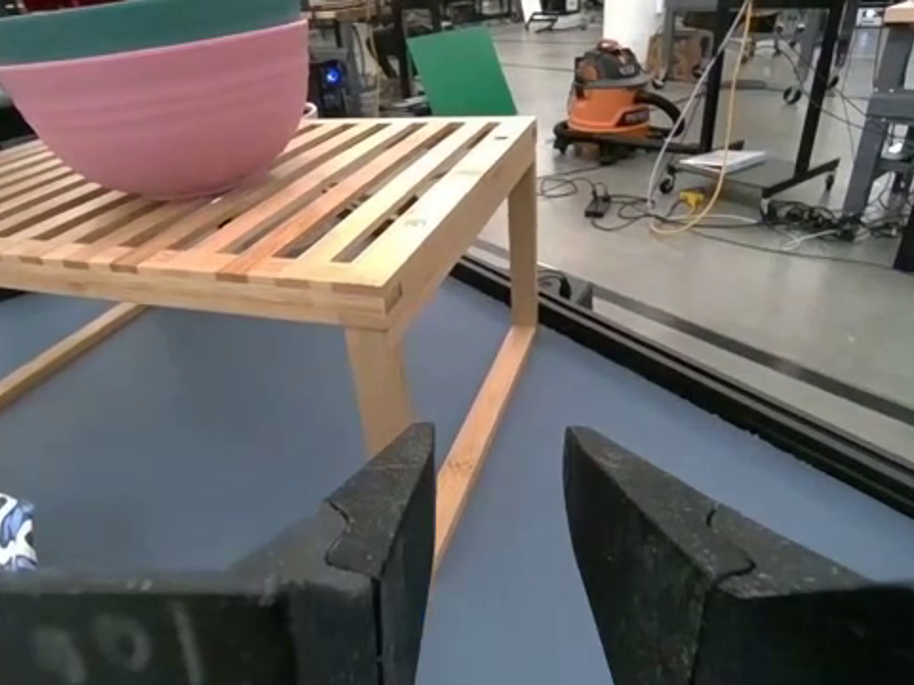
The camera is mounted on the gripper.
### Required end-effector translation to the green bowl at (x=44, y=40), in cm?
left: 18.0, up: 8.5, forward: 18.9

